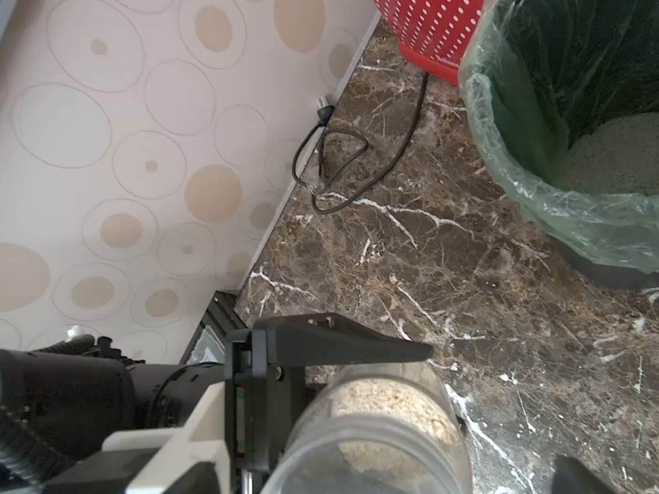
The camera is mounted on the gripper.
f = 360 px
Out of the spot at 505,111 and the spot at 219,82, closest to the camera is the spot at 505,111.
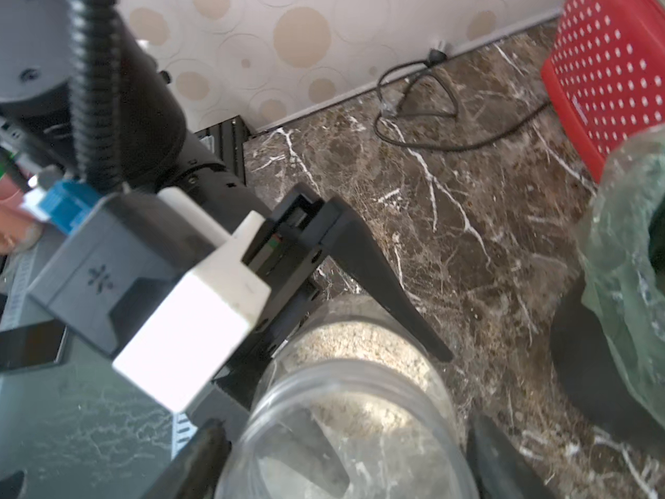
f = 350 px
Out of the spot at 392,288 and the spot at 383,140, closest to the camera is the spot at 392,288.
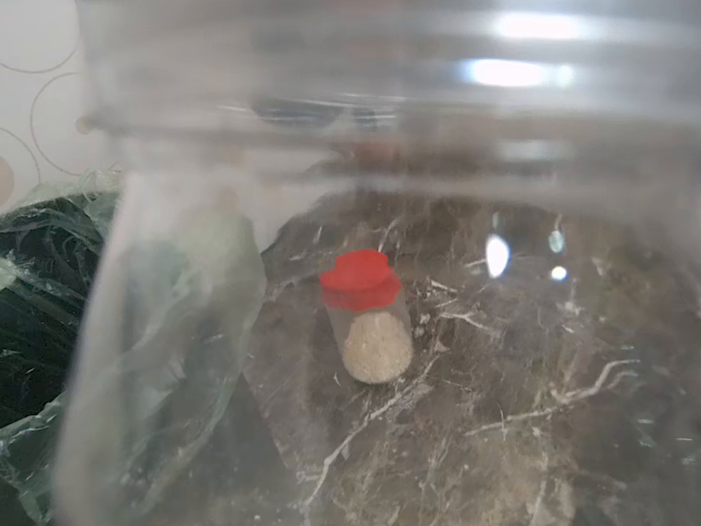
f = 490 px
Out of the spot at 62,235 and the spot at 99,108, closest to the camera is the spot at 62,235.
